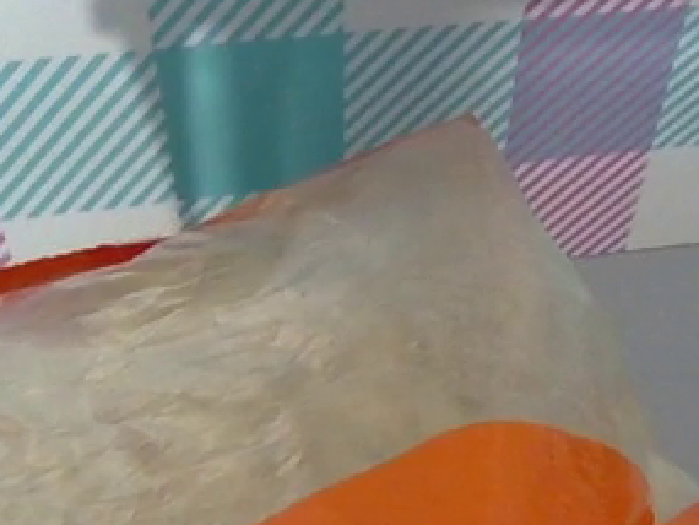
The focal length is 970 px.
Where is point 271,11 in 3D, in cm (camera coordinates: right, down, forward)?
(-3.5, -11.2, 44.1)

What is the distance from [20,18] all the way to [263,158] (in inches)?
5.17

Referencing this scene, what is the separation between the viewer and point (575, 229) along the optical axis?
568 millimetres

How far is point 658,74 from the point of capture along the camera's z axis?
504mm

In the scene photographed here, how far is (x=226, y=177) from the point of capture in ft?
1.634

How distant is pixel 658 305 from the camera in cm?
31.0

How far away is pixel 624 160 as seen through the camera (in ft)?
1.771

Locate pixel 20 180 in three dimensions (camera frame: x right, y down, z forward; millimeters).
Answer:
(-159, -39, 476)

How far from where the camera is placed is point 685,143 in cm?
53.9

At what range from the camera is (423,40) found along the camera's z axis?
46.5 cm

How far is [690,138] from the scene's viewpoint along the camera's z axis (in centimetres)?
53.7

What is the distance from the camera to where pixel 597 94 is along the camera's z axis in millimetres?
506

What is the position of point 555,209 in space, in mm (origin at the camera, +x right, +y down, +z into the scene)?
(119, -30, 554)

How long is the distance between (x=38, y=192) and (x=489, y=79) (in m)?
0.231
